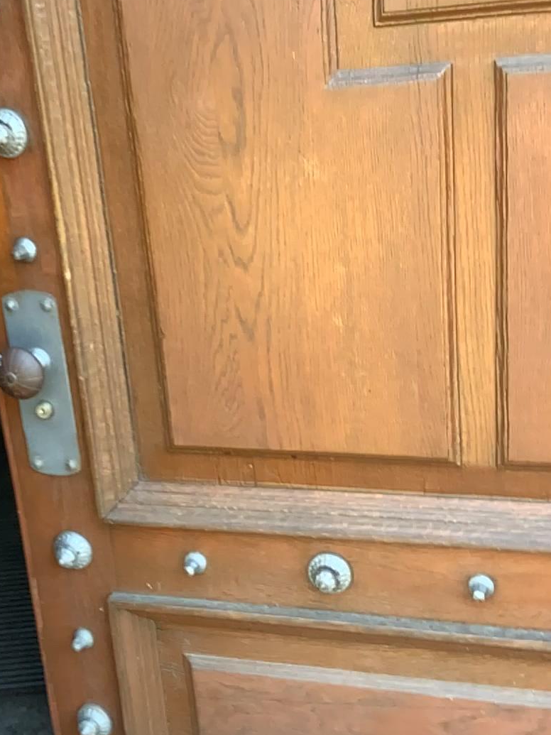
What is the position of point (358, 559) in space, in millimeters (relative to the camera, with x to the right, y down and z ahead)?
(110, 256, 1519)

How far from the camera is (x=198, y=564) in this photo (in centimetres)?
162

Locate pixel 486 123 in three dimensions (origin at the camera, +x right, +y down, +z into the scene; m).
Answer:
(0.24, -0.27, 1.31)

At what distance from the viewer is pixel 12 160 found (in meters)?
1.49

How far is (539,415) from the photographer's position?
4.60ft

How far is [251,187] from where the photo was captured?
1412 millimetres

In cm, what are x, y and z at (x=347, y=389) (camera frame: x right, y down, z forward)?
(9, 3, 145)

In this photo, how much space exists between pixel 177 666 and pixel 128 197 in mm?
708

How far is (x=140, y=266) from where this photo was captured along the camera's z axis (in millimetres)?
1505

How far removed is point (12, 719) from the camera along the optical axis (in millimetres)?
2595

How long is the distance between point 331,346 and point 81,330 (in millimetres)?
348

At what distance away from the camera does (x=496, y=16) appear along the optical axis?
1.27 m

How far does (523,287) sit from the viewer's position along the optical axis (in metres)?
1.35

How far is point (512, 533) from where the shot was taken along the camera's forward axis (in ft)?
4.75
